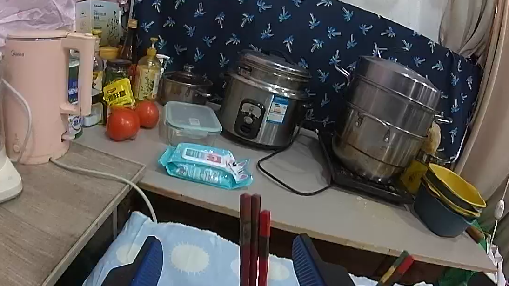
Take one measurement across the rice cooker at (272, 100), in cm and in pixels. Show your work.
Actual size ≈ 24.0 cm
Opposite edges: (226, 88), (305, 109)
Apparent size = sqrt((305 - 226)^2 + (109 - 88)^2) = 82 px
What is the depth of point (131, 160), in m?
0.614
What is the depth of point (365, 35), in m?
0.866
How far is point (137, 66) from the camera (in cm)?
86.3
